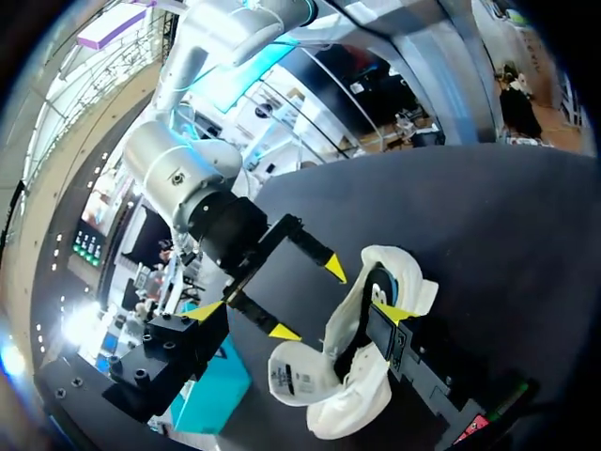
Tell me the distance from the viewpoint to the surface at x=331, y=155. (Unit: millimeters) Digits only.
2055

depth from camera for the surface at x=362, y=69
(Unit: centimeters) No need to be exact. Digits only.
153

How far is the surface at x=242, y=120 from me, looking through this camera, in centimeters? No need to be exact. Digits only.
375

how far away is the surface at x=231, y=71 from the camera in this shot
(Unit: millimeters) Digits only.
966

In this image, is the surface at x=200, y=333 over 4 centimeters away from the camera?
Yes

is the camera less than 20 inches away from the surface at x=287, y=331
Yes

